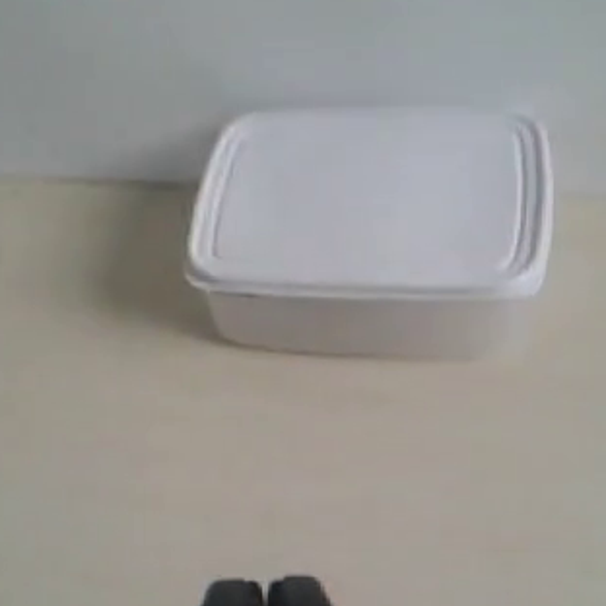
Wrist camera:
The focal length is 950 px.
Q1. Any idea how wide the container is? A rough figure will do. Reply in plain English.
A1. My estimate is 189mm.

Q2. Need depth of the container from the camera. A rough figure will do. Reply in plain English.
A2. About 508mm.

